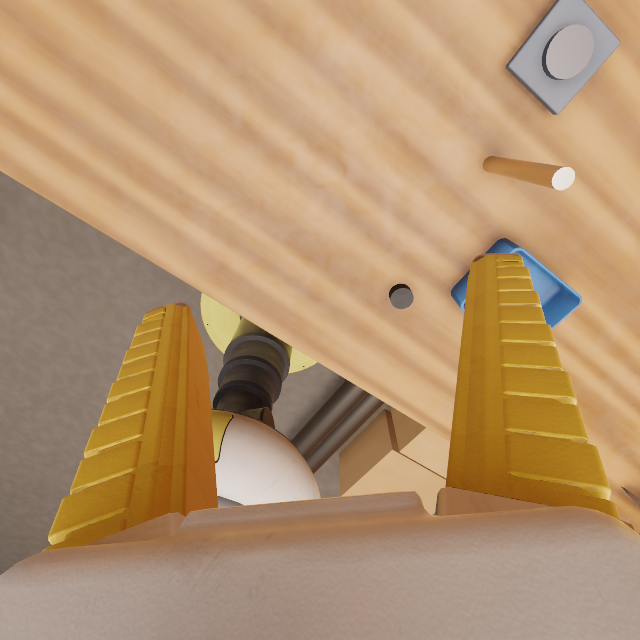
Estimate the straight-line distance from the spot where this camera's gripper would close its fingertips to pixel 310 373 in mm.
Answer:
1416

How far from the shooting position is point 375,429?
5.268ft

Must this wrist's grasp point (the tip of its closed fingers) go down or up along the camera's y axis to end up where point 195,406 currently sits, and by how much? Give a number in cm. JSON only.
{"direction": "down", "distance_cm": 3.1}

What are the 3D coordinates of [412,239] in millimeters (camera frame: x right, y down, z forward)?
(108, -94, 435)

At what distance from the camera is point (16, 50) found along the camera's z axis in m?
0.36

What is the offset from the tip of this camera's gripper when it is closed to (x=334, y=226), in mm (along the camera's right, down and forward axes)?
(13, -102, 262)

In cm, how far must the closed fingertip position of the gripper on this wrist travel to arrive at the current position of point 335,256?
28.7

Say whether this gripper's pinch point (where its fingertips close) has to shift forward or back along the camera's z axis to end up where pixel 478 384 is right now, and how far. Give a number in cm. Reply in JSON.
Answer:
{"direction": "back", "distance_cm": 8.5}

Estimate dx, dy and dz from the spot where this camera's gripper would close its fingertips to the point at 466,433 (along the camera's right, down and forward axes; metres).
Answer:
(0.025, 0.028, -0.096)

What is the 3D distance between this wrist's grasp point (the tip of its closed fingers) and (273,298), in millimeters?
312

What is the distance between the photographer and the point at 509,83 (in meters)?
0.36

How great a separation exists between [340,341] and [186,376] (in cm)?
39.4

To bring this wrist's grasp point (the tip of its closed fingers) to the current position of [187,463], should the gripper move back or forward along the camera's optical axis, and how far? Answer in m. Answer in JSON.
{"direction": "back", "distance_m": 0.088}

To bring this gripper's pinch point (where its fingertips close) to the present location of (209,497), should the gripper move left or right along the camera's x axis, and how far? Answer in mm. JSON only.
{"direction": "left", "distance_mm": 31}

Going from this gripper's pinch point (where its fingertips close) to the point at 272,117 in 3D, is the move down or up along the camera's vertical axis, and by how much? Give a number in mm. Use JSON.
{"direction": "up", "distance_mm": 202}

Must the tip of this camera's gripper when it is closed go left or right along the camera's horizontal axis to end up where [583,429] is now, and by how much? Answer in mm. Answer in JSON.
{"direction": "right", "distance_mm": 43}

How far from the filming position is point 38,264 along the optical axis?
137.7 centimetres

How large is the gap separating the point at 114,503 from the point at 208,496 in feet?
0.08

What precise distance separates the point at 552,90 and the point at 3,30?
52.5 cm

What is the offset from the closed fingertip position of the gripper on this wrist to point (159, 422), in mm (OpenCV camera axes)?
(-43, 31, -78)
